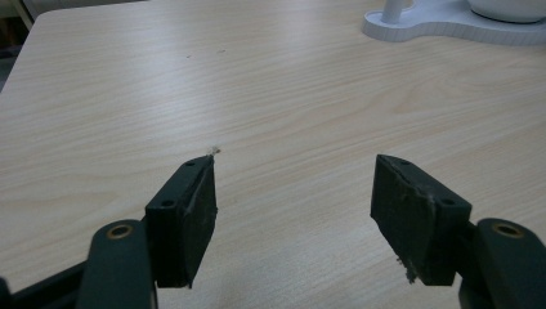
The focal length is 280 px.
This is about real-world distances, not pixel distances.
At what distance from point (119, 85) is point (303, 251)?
21.1 centimetres

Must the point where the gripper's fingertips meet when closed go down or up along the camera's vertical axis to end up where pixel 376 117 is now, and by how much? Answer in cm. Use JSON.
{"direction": "up", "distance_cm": 3.6}

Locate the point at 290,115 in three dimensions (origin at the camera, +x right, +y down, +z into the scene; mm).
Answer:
(15, -31, 221)

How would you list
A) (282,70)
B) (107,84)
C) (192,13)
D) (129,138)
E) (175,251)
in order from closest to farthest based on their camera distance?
(175,251) → (129,138) → (107,84) → (282,70) → (192,13)

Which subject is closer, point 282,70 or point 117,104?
point 117,104

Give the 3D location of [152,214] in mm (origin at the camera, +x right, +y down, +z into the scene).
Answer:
(-29, 15, 67)

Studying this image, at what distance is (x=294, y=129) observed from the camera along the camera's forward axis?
20.7 centimetres

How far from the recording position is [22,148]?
176 millimetres

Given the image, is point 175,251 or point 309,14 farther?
point 309,14

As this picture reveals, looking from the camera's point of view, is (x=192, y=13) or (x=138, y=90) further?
(x=192, y=13)

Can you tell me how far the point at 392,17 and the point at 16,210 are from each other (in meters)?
0.390

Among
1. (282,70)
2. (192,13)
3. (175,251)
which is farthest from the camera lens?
(192,13)

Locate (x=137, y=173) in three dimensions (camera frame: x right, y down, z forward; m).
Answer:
(-0.081, 0.011, 0.167)

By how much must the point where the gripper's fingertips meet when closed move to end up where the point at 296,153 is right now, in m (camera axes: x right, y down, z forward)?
(0.006, -0.007, 0.075)

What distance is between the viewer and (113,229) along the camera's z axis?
65 mm

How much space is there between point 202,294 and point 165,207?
69mm

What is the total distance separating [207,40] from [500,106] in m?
0.306

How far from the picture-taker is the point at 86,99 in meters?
0.221

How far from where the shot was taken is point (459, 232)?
6.8 centimetres

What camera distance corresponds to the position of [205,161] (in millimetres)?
93

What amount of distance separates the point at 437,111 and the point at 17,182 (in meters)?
0.303

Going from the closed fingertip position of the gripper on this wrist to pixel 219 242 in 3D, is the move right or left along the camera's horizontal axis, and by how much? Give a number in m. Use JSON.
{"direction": "left", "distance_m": 0.036}

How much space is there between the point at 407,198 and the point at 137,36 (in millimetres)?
347

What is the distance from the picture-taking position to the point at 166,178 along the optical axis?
0.543 feet

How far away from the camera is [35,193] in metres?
0.151

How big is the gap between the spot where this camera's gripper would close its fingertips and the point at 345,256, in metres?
0.055

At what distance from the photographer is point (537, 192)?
0.174m
